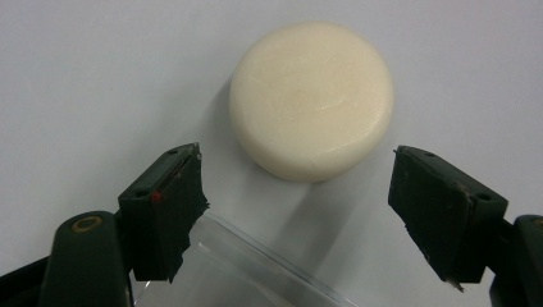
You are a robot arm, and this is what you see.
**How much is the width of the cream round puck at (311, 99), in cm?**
6.6 cm

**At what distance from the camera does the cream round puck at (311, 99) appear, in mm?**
Roughly 106 mm from the viewpoint.

